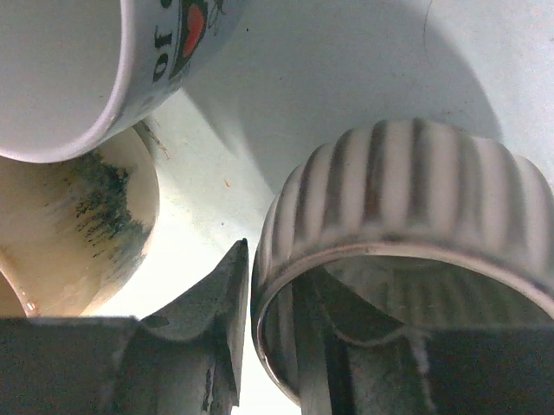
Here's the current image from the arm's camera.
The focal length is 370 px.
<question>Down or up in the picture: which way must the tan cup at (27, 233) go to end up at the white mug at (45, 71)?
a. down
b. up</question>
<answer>b.</answer>
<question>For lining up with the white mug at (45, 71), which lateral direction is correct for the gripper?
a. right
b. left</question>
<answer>b.</answer>
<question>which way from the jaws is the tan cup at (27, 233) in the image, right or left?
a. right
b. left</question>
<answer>b.</answer>
